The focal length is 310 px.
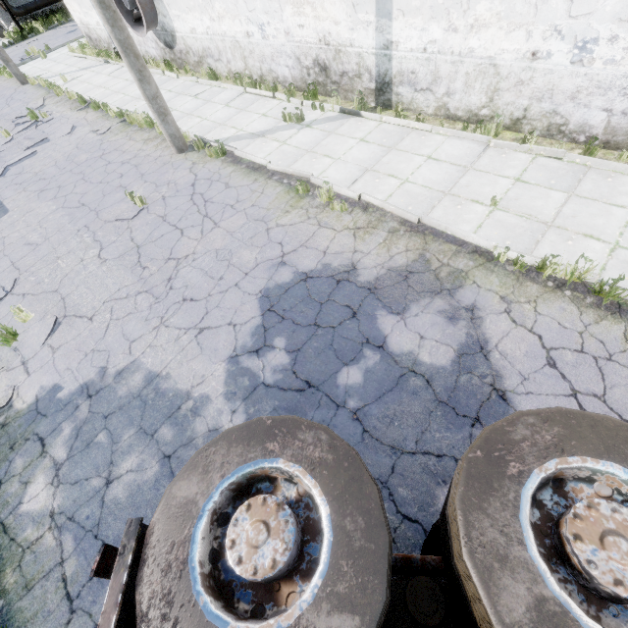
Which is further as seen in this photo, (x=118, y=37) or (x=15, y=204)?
(x=15, y=204)

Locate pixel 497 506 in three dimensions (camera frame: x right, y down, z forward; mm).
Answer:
(862, 908, 1479)

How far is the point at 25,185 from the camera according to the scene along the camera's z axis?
10.5 metres

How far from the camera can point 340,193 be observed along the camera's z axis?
7.32 metres

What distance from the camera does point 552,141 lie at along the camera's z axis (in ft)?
23.0

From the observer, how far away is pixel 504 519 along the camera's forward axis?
144 cm

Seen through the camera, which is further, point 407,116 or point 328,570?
point 407,116

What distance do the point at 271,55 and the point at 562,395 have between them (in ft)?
41.5

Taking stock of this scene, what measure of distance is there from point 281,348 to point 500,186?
221 inches

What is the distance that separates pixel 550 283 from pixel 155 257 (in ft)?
25.6

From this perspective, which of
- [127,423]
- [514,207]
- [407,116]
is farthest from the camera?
[407,116]

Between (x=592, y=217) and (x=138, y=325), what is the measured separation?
28.5ft

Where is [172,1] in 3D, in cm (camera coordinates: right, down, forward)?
(-537, -1183, 1188)

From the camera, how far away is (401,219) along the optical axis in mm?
6492

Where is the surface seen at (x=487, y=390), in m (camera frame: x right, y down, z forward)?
(2.39, 1.05, 4.33)

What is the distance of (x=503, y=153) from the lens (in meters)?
7.09

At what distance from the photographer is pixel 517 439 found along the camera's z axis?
1.67m

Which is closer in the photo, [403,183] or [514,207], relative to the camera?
[514,207]

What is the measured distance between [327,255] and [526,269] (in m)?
3.49

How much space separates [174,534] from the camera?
163 centimetres

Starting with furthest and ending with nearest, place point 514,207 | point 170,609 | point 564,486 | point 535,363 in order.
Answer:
point 514,207 → point 535,363 → point 564,486 → point 170,609

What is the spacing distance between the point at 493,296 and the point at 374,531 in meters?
4.67

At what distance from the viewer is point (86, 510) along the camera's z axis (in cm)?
437
